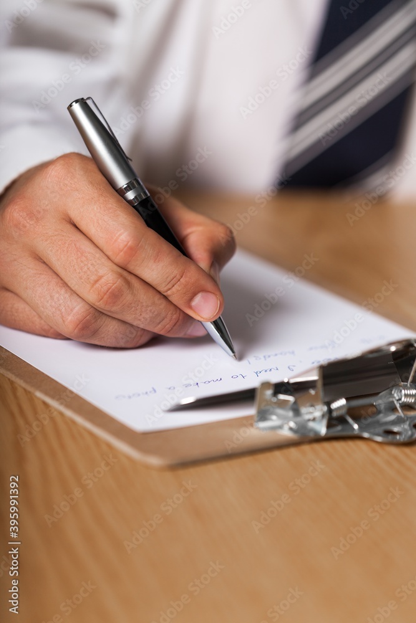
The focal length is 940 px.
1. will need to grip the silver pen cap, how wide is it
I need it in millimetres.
About 13mm, judging by the image.
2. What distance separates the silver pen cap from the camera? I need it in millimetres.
391mm, roughly.
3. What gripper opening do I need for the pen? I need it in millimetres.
About 11mm, judging by the image.
